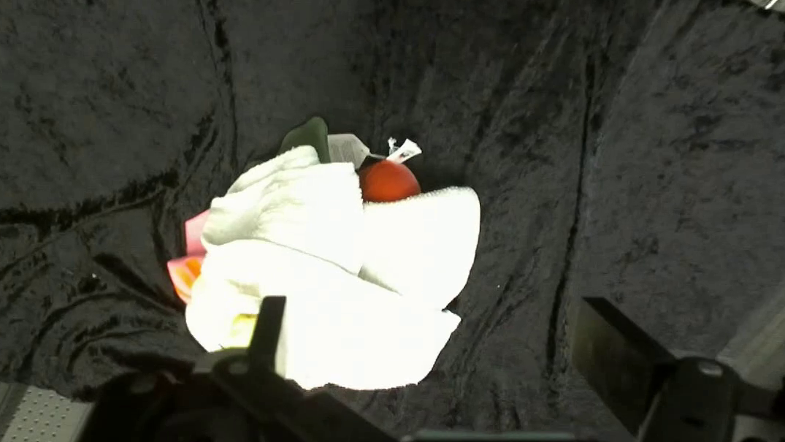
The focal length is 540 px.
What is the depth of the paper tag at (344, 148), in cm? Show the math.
Real size ≈ 3.9 cm
Edge pixels: (328, 144), (368, 155)
Apparent size = sqrt((368 - 328)^2 + (155 - 144)^2) = 41 px
Distance from the camera = focal length * real size / apparent size = 540 * 3.9 / 41 = 51.4 cm
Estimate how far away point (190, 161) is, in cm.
51.5
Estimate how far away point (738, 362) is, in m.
0.64
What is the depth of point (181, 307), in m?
0.60
